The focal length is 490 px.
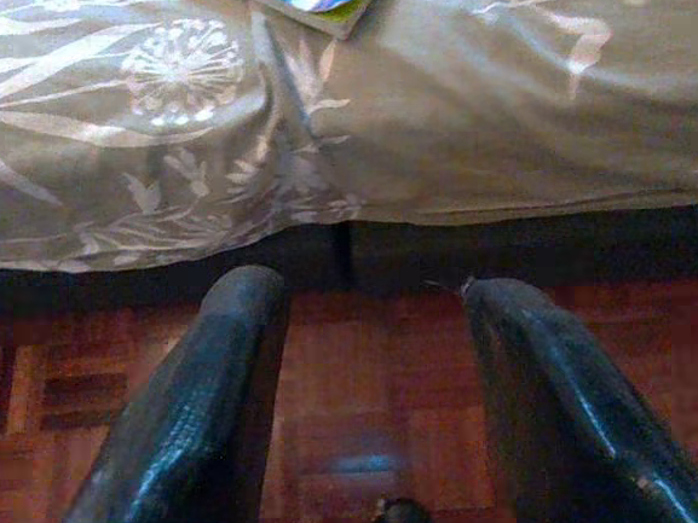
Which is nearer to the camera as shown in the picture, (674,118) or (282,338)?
(282,338)

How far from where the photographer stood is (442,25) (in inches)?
11.05

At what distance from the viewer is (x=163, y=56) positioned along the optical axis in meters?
0.30

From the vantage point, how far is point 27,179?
335 millimetres

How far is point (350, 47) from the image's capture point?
288mm

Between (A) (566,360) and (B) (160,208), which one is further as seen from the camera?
(B) (160,208)

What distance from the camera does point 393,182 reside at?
0.36 meters

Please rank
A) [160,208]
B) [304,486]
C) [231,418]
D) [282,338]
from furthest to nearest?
1. [304,486]
2. [160,208]
3. [282,338]
4. [231,418]

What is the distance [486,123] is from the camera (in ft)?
0.99

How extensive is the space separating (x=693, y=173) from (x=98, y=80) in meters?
0.41

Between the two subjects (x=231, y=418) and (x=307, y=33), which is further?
(x=307, y=33)

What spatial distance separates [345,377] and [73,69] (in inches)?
20.22

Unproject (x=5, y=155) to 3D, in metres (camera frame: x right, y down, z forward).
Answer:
(-0.223, -0.069, 0.319)

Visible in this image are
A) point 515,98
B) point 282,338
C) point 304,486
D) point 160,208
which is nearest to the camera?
point 282,338

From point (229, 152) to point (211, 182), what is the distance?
0.03 m

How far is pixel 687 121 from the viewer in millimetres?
301

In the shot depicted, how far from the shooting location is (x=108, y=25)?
0.992ft

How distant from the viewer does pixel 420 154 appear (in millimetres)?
325

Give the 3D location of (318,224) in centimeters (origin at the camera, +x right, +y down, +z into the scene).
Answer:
(-2.8, -3.4, 44.5)

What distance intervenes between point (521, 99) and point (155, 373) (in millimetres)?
282

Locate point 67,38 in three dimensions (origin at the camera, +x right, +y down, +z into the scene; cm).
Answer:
(-17.5, -13.9, 30.4)

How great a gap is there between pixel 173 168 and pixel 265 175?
0.06 meters

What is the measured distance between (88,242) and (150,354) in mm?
344
